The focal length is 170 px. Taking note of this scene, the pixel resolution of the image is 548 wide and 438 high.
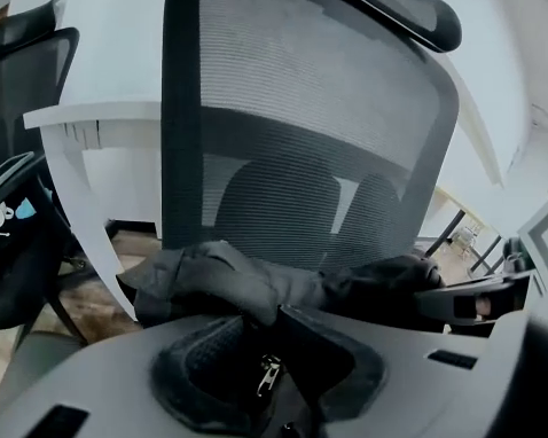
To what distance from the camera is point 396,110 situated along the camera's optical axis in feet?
0.802

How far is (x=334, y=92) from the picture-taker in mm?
212

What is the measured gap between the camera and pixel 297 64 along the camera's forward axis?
18.7 cm

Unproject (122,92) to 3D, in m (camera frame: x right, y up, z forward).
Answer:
(-0.597, 0.518, 0.455)

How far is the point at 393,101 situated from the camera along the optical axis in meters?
0.238

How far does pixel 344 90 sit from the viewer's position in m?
0.214

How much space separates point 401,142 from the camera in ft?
0.875

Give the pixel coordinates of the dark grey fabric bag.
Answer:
[229,282]

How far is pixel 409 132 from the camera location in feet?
0.867

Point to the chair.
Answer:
[297, 103]

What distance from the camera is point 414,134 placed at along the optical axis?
26.8cm
